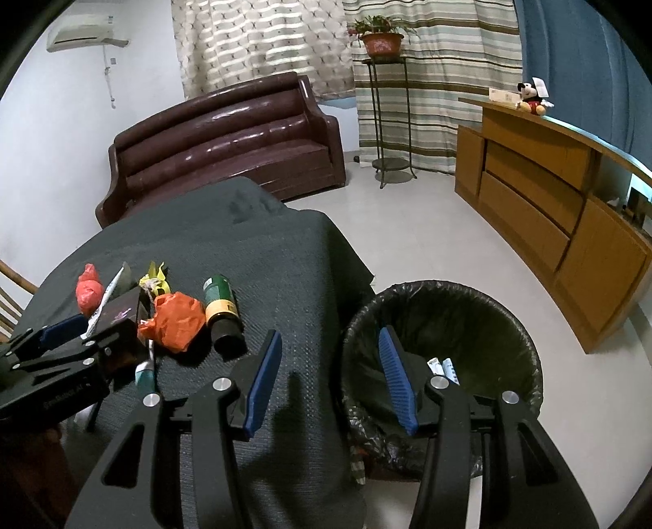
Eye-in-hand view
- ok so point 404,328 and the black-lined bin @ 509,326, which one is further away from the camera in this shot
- Point 404,328
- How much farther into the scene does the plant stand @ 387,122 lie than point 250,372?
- ~61 inches
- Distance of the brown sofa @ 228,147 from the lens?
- ~65 inches
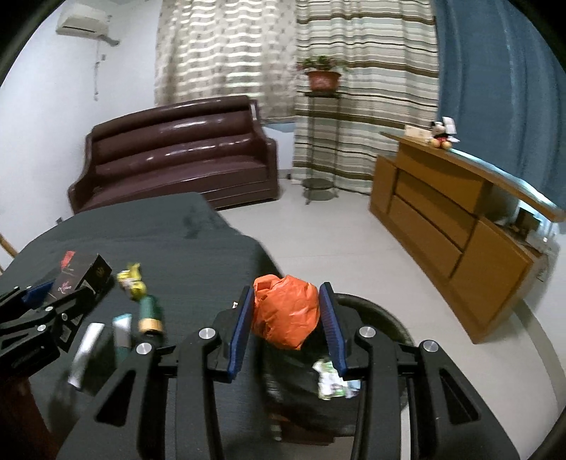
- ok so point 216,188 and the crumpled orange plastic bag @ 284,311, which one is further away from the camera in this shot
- Point 216,188
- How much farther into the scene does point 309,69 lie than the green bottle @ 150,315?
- ~47 inches
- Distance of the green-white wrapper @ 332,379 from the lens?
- ~12 inches
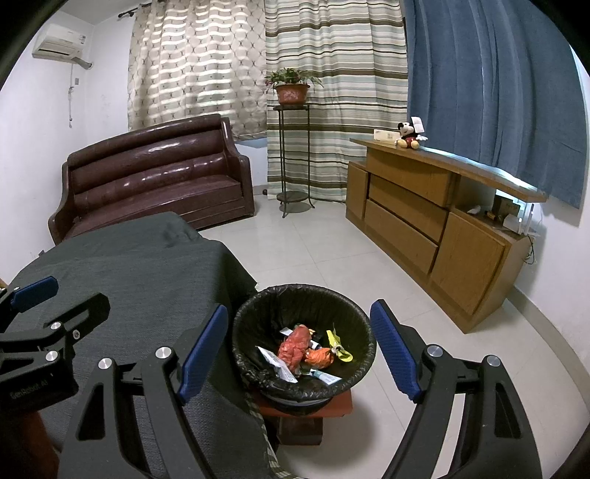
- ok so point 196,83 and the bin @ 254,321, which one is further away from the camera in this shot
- Point 196,83
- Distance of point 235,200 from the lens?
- ~69 inches
